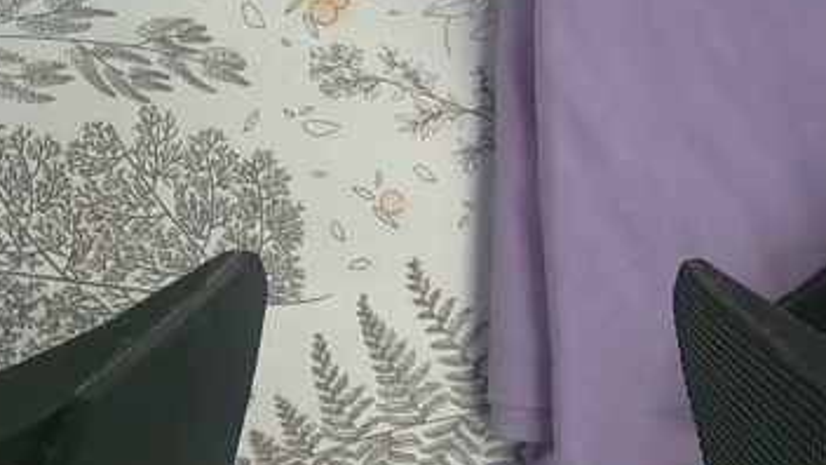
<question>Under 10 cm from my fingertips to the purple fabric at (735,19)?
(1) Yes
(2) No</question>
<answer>2</answer>
